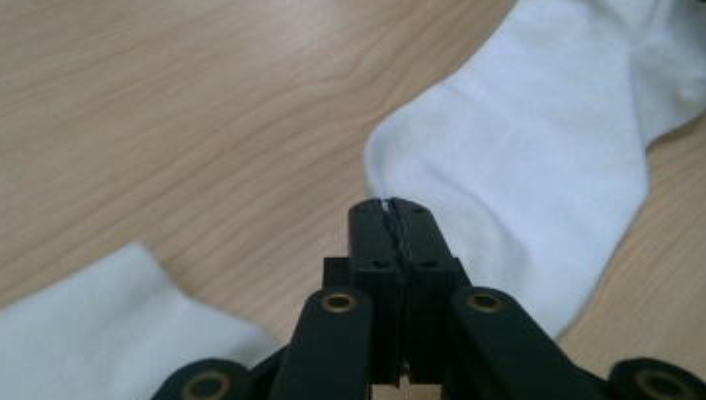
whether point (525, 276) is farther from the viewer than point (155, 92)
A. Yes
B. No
B. No
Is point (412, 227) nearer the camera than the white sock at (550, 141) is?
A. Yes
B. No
A. Yes
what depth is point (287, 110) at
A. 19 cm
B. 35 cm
A. 19 cm
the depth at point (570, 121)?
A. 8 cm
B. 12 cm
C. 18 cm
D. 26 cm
C. 18 cm
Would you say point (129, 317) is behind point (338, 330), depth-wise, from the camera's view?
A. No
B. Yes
B. Yes
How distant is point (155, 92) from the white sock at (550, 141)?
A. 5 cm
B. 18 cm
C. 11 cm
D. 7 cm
B. 18 cm
